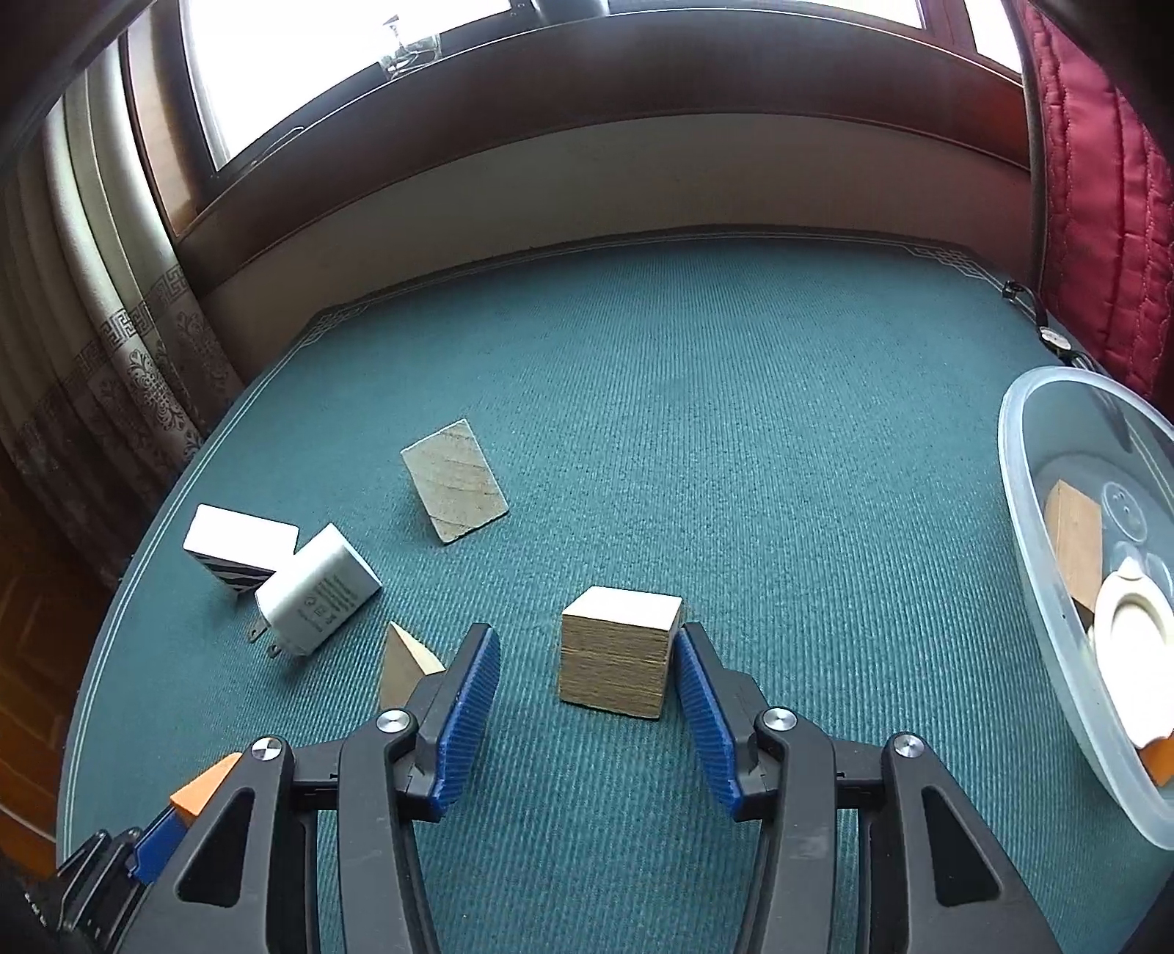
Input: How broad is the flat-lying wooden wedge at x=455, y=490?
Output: 3.1 centimetres.
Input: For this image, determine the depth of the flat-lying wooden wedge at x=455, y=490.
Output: 17.2 centimetres.
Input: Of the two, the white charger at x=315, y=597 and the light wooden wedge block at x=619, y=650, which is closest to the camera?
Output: The light wooden wedge block.
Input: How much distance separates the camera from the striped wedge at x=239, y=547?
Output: 17.0 centimetres.
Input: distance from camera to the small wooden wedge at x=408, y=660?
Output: 11.4 centimetres.
